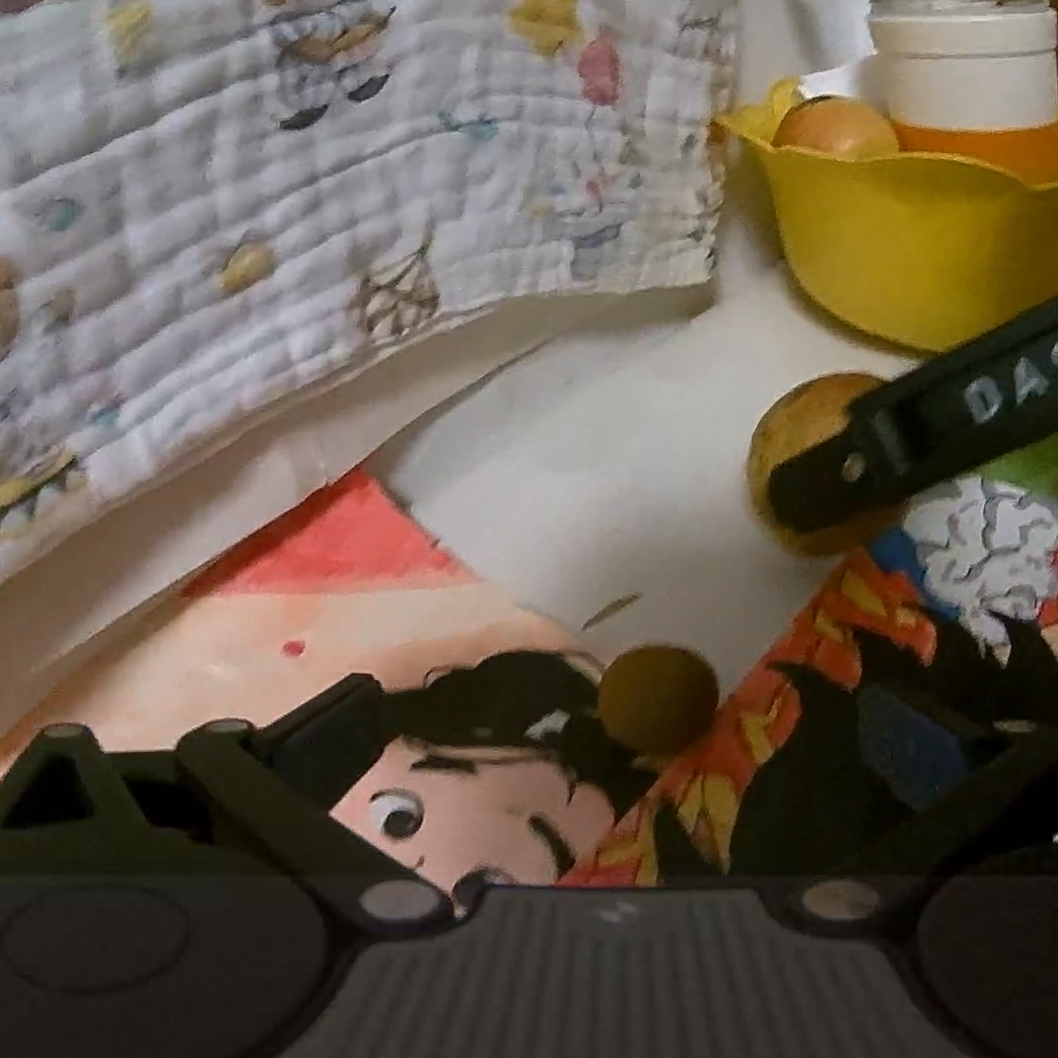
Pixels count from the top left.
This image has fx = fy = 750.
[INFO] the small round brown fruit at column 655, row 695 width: 2.9 centimetres
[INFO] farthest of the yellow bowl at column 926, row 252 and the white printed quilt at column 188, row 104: the yellow bowl
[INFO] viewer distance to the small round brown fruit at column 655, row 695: 17.4 centimetres
